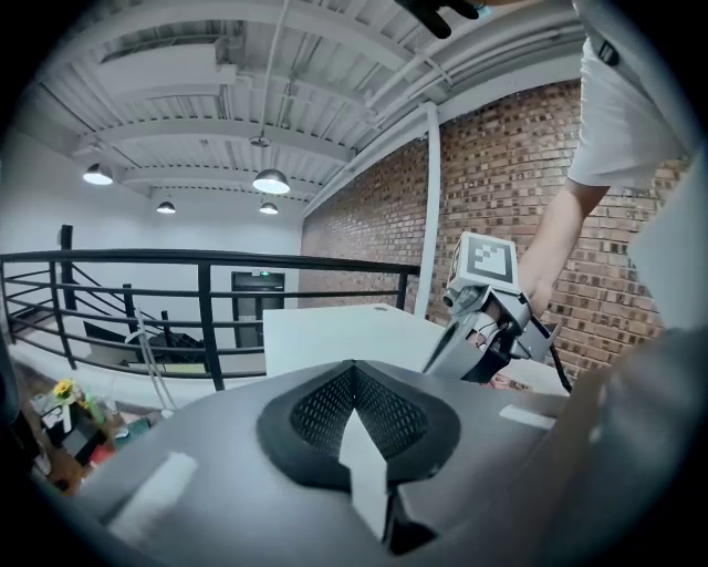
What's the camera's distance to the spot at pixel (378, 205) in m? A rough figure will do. Roughly 2.0 m.
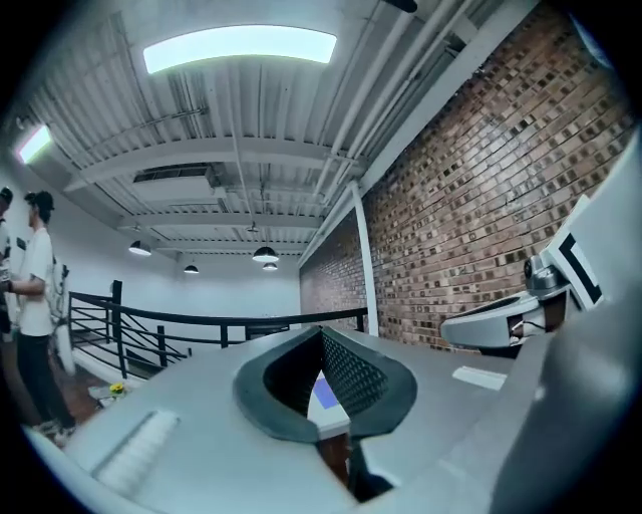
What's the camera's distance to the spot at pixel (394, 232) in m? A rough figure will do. Roughly 1.4 m.
